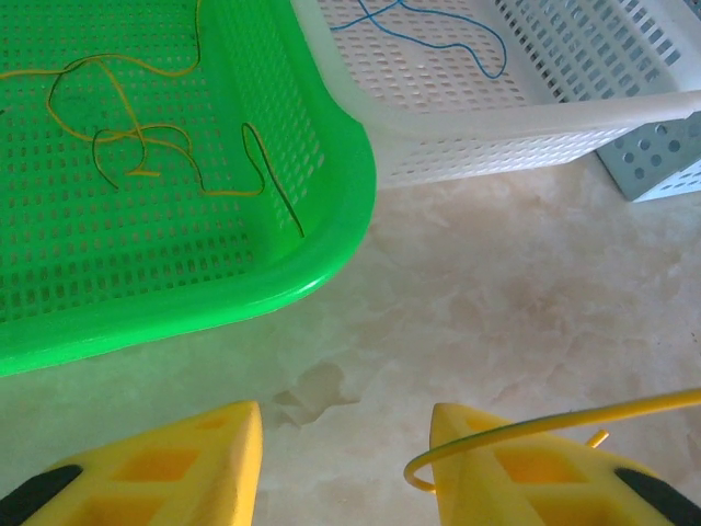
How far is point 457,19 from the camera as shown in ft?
1.281

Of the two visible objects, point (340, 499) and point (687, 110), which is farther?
point (687, 110)

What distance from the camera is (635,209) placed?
0.342 m

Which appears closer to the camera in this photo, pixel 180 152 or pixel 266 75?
pixel 266 75

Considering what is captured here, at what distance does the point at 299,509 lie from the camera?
20.5cm

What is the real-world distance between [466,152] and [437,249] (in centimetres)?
6.7

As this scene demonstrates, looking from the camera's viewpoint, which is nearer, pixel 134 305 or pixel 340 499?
pixel 134 305

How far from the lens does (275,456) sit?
8.40 inches

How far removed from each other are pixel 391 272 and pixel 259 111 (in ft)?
0.418

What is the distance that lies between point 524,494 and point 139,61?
33.4 centimetres

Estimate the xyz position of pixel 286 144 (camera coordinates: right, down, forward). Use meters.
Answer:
(-0.030, -0.065, 0.228)

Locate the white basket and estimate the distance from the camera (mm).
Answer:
(526, 121), 202 mm

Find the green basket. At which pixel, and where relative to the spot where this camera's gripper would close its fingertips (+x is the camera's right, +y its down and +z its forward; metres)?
(329, 185), offset (-0.007, -0.068, 0.087)

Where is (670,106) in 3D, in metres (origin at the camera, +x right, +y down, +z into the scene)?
(0.177, -0.086, 0.230)

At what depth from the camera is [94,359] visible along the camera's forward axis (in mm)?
216

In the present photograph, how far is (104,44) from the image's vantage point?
0.976 feet

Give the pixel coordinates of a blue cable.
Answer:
(438, 14)

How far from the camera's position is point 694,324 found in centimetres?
30.3

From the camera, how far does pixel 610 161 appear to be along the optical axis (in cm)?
34.5

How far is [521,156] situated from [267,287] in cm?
21.9
